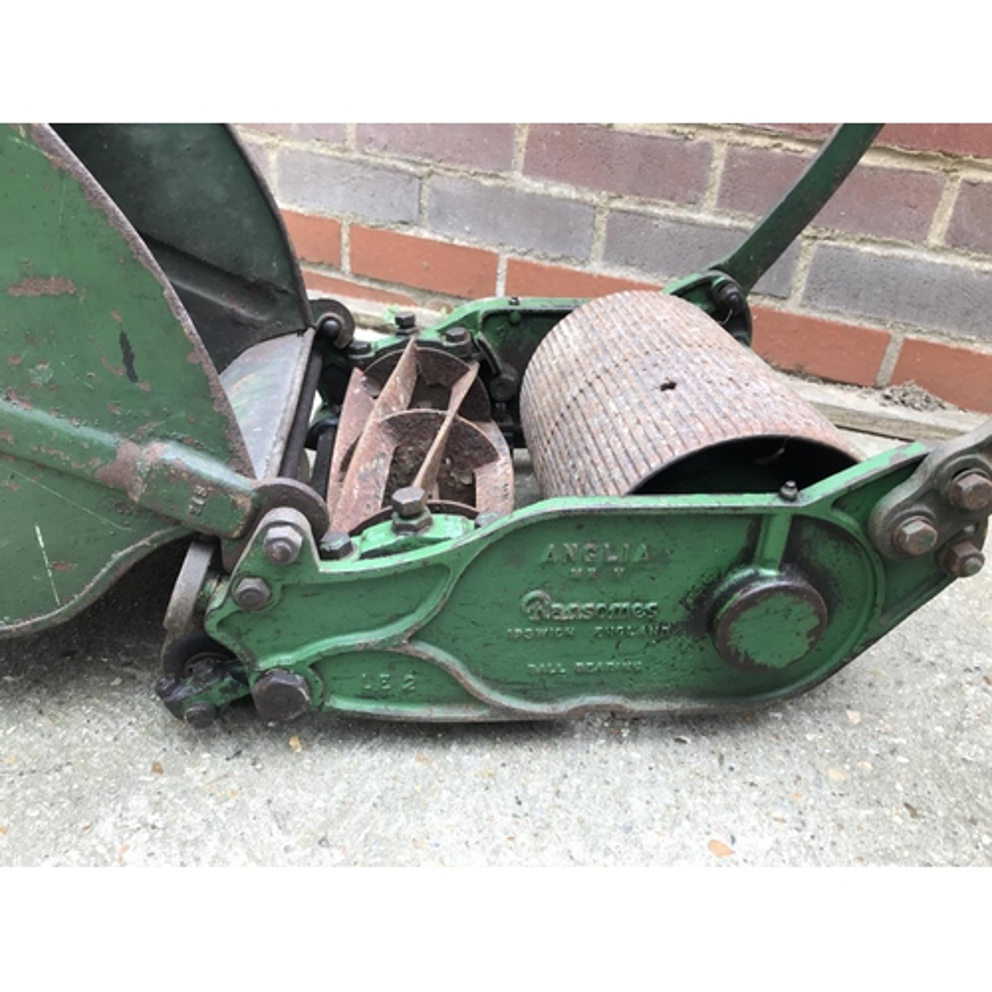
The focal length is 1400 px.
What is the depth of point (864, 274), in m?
1.252
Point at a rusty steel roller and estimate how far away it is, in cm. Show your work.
Pixel: (663, 407)
Endpoints: (524, 379), (854, 455)
Size in the image = sqrt((854 - 524)^2 + (455 - 379)^2) = 339 px
True size ≈ 22.0 cm
Depth = focal length * true size / size in the image = 1400 * 22.0 / 339 = 90.9 cm
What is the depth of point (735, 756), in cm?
92.2
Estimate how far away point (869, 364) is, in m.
1.296
